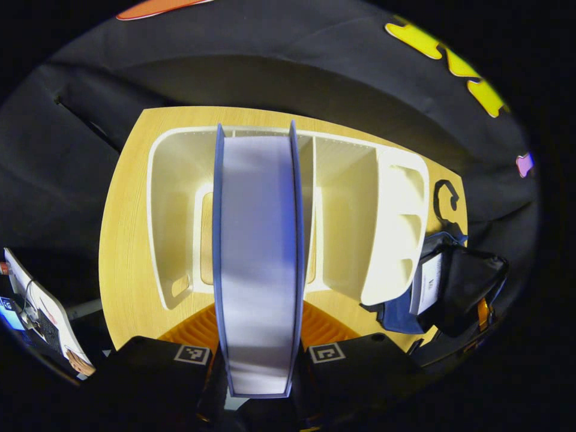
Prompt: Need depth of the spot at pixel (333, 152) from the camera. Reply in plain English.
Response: I'd say 0.207 m.

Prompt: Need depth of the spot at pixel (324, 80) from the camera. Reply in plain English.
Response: I'd say 0.263 m.

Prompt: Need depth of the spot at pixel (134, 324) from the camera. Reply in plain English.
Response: I'd say 0.221 m.

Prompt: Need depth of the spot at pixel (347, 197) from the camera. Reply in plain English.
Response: I'd say 0.266 m.

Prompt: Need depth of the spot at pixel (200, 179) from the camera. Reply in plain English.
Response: I'd say 0.276 m.

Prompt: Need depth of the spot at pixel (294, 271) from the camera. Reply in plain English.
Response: I'd say 0.094 m.

